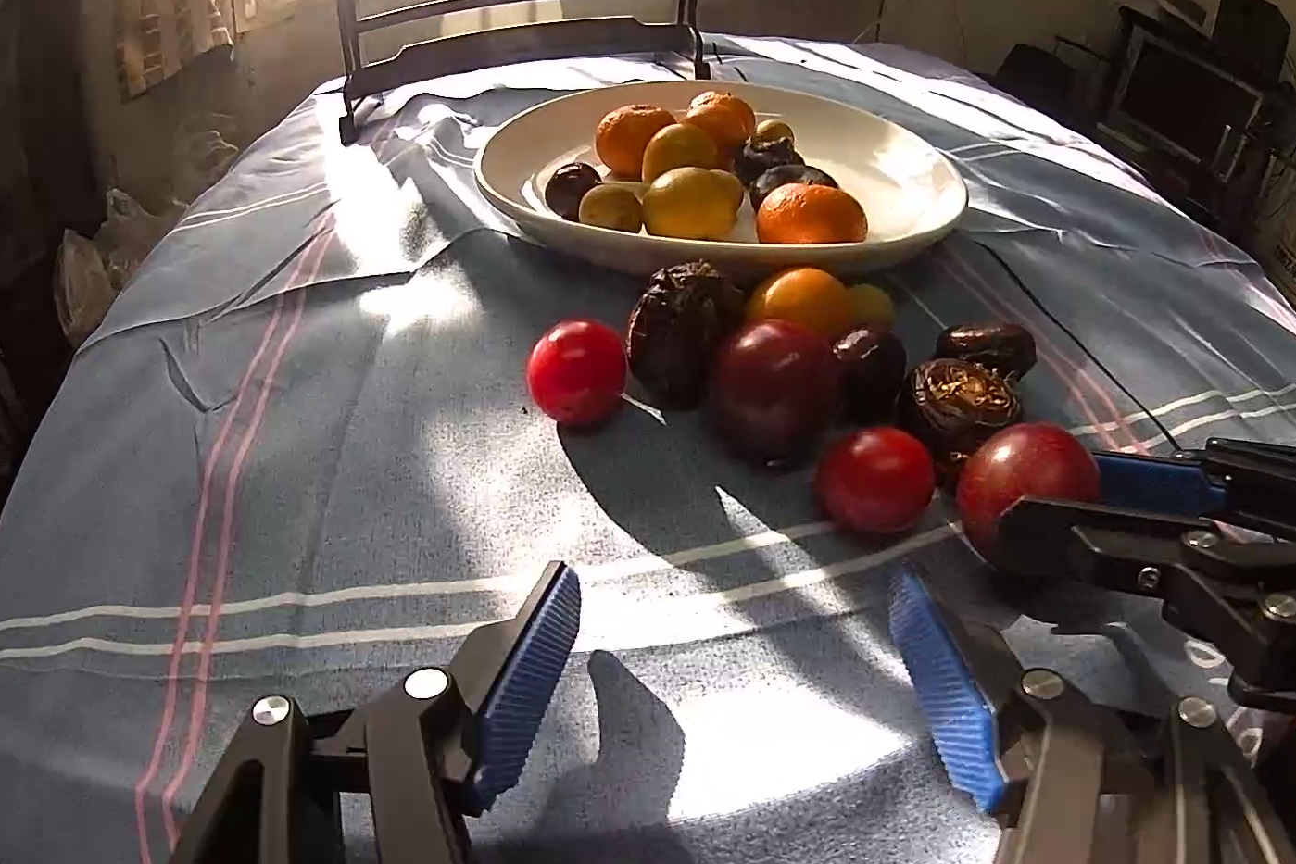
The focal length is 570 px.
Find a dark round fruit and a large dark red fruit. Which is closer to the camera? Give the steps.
Dark round fruit: pixel (572, 182), depth ≈ 24.0 cm
Large dark red fruit: pixel (777, 375), depth ≈ 15.1 cm
Comparison: 15.1 < 24.0
Answer: large dark red fruit
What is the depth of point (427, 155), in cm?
28.6
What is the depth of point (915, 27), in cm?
114.8
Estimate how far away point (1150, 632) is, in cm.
11.8
